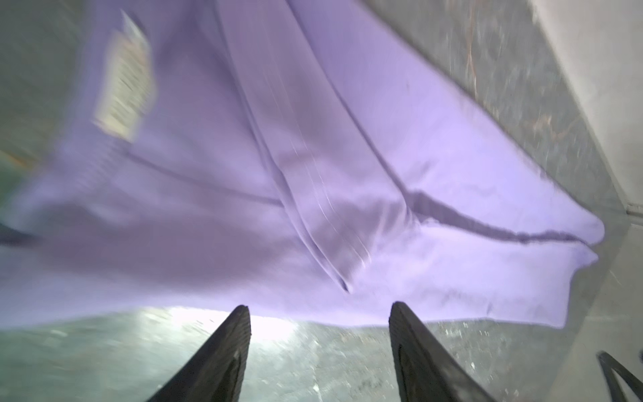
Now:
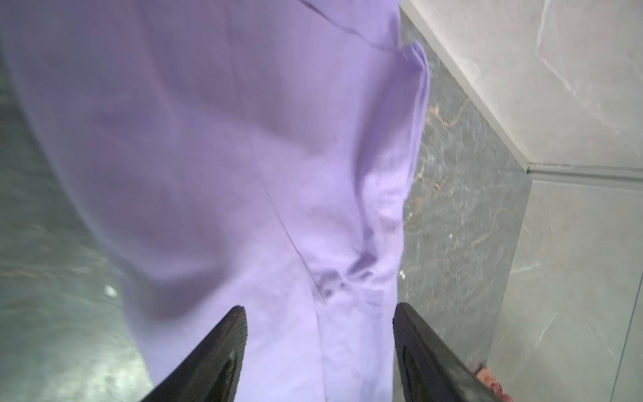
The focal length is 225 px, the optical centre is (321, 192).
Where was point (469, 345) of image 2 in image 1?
[528, 373]
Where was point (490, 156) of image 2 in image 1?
[589, 179]
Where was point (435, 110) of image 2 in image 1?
[547, 119]
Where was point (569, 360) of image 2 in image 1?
out of view
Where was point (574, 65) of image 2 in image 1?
out of view
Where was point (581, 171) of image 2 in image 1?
out of view
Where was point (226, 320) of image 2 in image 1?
on the gripper
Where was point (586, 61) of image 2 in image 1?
out of view
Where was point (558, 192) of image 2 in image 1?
out of view
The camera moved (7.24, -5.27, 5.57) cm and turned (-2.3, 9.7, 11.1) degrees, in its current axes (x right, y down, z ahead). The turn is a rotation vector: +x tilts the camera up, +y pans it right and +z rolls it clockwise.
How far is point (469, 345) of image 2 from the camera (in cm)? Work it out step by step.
Match in image 1: (528, 373)
Lens distortion: small, but non-square pixels can throw off triangulation
Estimated depth ≈ 42.8 cm
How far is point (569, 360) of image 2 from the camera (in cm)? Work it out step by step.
Match in image 1: out of view, so can't triangulate
Estimated depth ≈ 47.7 cm
